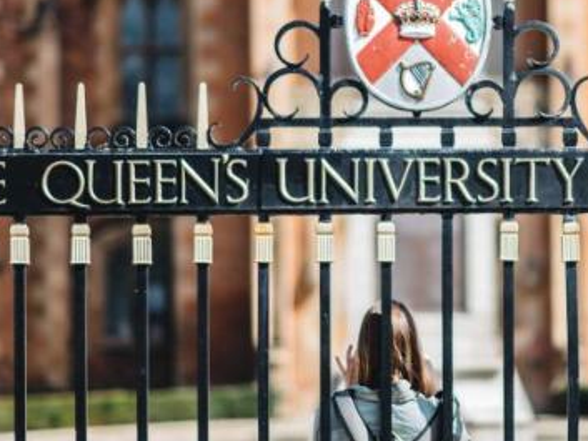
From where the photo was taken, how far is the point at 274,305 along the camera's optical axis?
86.6 feet

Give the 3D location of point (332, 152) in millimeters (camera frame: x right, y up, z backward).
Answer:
(131, 233, -6823)

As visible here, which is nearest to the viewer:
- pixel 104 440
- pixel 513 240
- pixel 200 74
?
pixel 513 240

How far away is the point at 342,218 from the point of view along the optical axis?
25.7 metres

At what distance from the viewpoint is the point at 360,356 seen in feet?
22.9

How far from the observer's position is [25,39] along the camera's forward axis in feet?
92.4

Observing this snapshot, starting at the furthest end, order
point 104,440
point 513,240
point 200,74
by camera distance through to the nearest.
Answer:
point 200,74 → point 104,440 → point 513,240

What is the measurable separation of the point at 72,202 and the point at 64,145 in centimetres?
26

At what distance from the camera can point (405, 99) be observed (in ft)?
22.8

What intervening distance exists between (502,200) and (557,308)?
19293 mm

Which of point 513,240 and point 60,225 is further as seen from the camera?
point 60,225

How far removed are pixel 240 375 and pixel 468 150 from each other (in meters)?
20.7

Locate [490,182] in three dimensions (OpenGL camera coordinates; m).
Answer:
(0.67, 0.13, -6.76)

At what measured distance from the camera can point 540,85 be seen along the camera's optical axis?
2622 cm

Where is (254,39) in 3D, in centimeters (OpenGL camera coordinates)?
(-52, 238, -2627)

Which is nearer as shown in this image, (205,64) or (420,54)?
(420,54)

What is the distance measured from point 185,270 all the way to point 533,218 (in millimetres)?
5087

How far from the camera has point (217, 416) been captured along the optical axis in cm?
2410

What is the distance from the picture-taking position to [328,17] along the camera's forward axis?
6.80 meters

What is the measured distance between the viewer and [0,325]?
2802cm

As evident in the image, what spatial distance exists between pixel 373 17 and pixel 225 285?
20.9 m

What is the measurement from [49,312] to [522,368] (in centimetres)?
669
